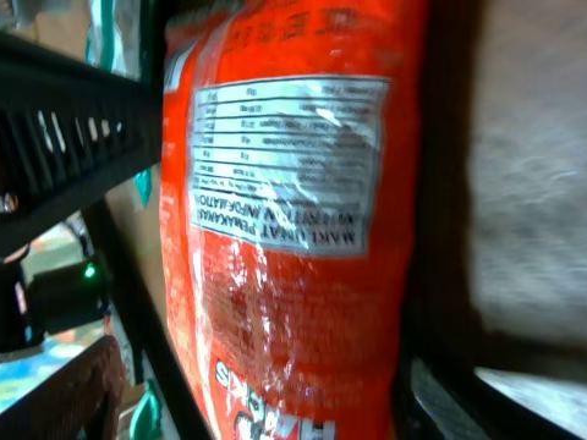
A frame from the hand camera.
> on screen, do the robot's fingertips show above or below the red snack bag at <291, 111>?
below
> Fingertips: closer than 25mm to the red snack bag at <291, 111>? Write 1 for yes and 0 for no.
0
